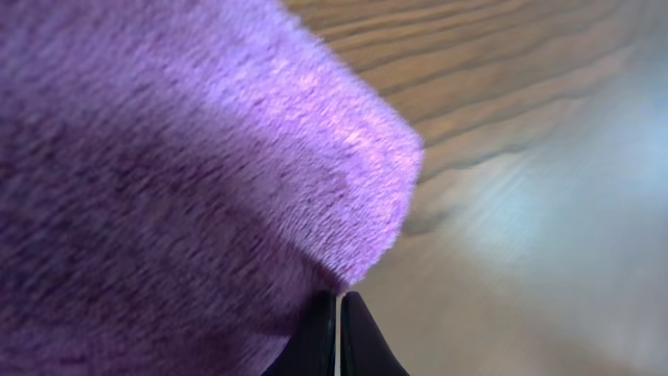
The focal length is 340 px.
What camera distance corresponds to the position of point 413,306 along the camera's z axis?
0.471ft

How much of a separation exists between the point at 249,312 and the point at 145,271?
0.027 meters

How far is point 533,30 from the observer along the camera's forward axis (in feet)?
0.691

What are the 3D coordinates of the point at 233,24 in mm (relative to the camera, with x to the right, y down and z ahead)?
(-25, -40, 82)

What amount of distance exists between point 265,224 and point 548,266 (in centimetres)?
19.4

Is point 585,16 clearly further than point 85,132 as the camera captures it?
Yes

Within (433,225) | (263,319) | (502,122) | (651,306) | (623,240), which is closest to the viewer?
(263,319)

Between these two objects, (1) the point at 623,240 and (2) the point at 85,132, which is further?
(1) the point at 623,240

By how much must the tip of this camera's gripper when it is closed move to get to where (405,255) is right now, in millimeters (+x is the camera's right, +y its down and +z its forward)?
(30, -6, 47)

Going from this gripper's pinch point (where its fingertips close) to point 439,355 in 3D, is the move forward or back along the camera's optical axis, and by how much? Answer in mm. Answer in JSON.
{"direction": "forward", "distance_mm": 56}

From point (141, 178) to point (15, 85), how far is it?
0.090ft

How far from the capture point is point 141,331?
7.7 centimetres

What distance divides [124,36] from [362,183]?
0.068m

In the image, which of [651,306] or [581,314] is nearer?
[581,314]

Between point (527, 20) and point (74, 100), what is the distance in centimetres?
23.7

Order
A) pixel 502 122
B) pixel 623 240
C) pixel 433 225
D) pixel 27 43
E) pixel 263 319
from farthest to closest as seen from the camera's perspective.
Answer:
pixel 623 240, pixel 502 122, pixel 433 225, pixel 263 319, pixel 27 43

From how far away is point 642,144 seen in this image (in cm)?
31.2

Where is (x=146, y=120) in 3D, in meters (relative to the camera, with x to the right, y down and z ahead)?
(-0.042, -0.015, 0.075)

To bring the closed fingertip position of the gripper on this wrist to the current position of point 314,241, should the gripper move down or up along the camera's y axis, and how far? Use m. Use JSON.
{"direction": "up", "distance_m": 0.019}

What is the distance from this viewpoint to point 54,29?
6.6 cm

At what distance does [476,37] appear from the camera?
0.177 metres

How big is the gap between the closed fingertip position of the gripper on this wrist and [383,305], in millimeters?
46

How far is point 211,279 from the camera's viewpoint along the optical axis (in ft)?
0.269

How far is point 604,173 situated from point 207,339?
0.304 metres

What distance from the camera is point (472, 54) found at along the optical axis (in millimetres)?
174

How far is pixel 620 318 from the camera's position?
0.265 metres

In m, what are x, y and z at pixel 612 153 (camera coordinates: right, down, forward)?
(0.223, -0.029, 0.271)
